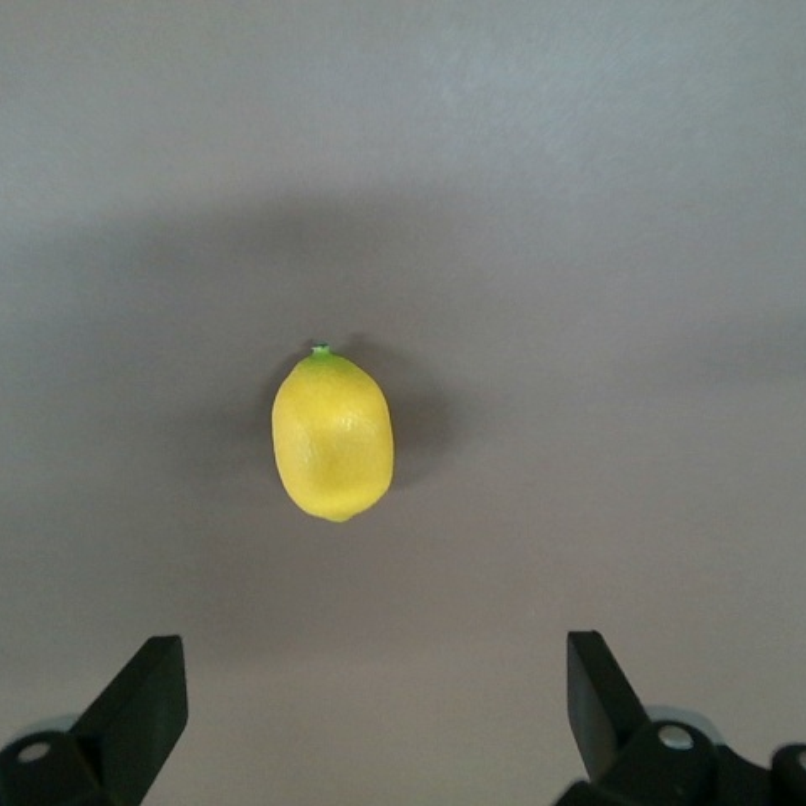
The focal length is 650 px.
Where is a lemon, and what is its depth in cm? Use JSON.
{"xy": [333, 435], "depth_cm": 31.4}
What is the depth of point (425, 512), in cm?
39.2
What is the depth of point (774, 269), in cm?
33.4
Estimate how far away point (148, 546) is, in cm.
40.5
